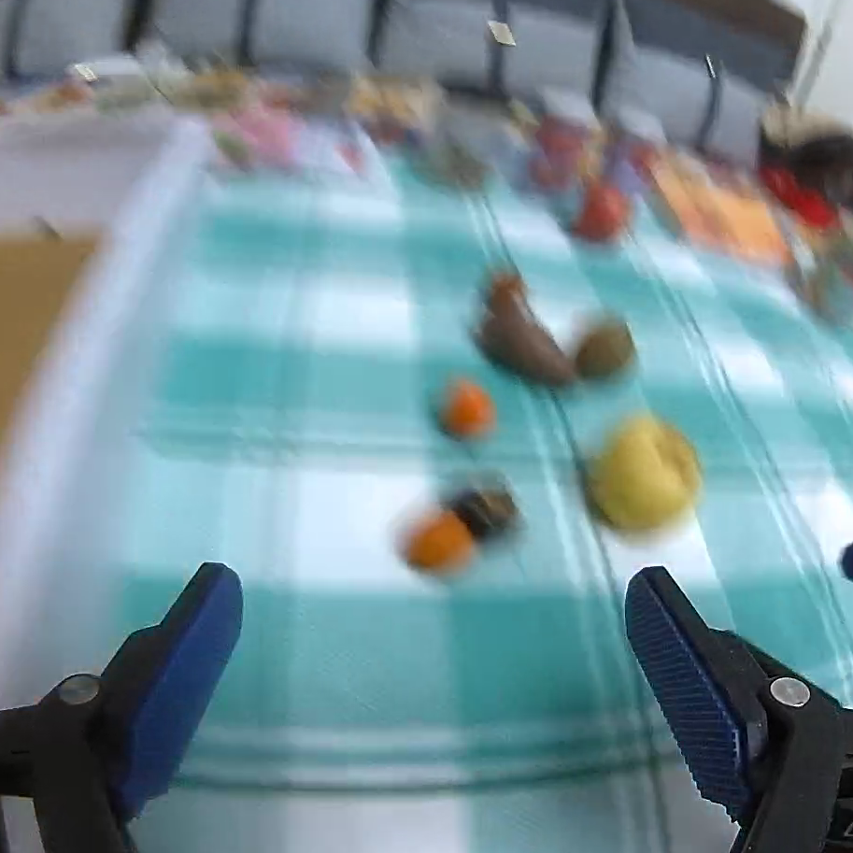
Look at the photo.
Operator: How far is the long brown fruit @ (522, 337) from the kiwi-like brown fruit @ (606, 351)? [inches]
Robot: It's about 2.4 inches.
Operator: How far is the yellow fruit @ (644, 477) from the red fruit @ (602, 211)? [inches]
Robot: It's about 13.5 inches.
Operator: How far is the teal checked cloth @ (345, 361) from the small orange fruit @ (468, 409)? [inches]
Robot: It's about 3.7 inches.
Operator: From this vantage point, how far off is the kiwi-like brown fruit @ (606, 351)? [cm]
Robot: Estimated at 38.2 centimeters.
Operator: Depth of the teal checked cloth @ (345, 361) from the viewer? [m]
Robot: It's 0.371 meters away.
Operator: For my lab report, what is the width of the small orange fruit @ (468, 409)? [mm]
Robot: 34 millimeters, roughly.
